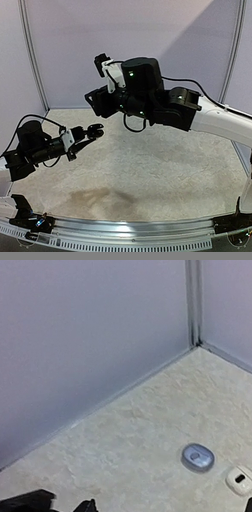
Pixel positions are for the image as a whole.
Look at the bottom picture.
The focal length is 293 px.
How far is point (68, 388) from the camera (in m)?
0.64
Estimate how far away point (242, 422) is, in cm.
60.3
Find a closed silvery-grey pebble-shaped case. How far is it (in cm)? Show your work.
Position in the image: (198, 457)
Edge pixels: (193, 471), (202, 445)
Apparent size = sqrt((202 - 193)**2 + (471 - 445)**2) = 28 px
True size ~ 5.2 cm
Distance from the camera = focal length * true size / apparent size = 293 * 5.2 / 28 = 54.4 cm
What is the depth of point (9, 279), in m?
0.45
